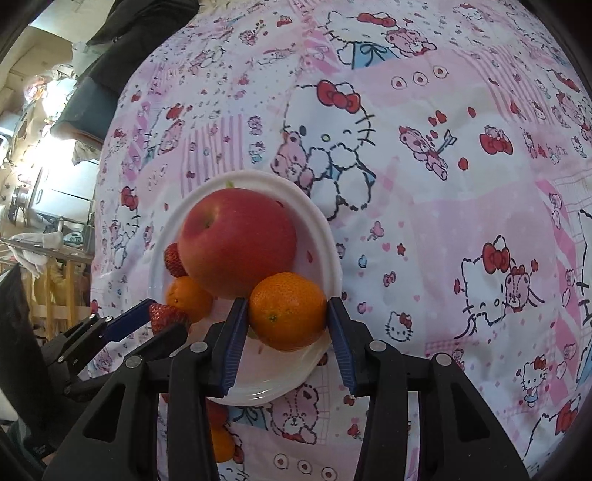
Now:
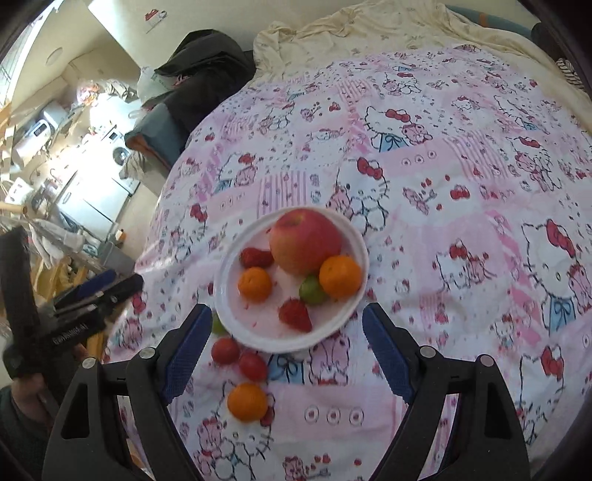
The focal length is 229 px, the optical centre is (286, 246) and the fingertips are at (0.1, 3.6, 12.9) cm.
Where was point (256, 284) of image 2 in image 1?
[185, 303]
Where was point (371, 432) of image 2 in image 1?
out of view
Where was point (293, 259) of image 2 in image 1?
[213, 280]
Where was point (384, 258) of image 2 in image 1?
[371, 263]
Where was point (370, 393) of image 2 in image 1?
[343, 456]
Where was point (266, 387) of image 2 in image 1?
[228, 428]
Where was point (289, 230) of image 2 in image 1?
[199, 238]
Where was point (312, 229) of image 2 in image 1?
[234, 229]
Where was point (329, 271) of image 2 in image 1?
[266, 303]
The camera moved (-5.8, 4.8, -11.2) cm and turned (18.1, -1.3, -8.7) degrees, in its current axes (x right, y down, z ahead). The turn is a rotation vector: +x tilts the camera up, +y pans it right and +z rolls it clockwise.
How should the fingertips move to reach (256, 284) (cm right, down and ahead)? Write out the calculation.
Match in image 1: (185, 303)
Lens distortion: too large to triangulate
Depth by eye ≈ 26.5 cm
Right of the camera ≈ -3.6 cm
Down from the camera ≈ 4.5 cm
From the fingertips = (right, down, depth) - fingertips = (-3.6, 4.5, 26.5) - (0.1, 3.6, 12.9) = (-3.7, 0.9, 13.6) cm
Between the fingers? no
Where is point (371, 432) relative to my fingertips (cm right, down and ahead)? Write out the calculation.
Match in image 1: out of view, so can't triangulate
Depth by eye ≈ 14.2 cm
Right of the camera ≈ 7.5 cm
Down from the camera ≈ 16.6 cm
From the fingertips = (right, down, depth) - fingertips = (7.5, 16.6, 14.2) - (0.1, 3.6, 12.9) = (7.4, 13.0, 1.3) cm
Between the fingers? no
